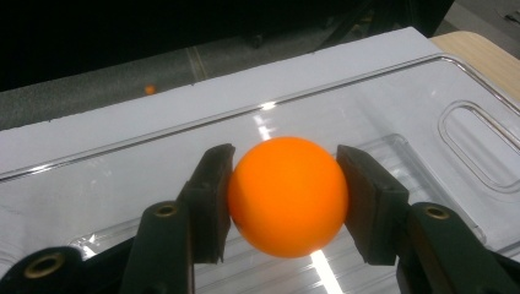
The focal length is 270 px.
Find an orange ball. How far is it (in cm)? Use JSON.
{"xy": [271, 207], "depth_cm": 7.5}
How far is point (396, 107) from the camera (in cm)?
21.0
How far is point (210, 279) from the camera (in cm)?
15.4
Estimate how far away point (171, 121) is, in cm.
22.6
